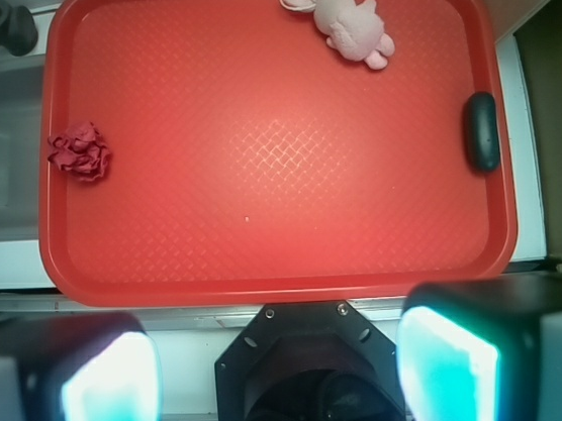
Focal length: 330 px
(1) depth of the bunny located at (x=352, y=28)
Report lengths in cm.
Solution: The camera is 26.5 cm from the bunny located at (x=352, y=28).
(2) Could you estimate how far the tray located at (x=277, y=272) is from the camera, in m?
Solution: I'd say 0.283 m.
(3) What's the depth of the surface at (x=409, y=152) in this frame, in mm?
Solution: I'd estimate 291 mm.
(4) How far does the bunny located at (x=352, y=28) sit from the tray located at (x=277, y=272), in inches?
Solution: Around 8.2 in.
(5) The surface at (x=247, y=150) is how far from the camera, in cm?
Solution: About 29.0 cm from the camera.
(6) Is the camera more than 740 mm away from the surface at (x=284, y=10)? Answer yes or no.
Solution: No
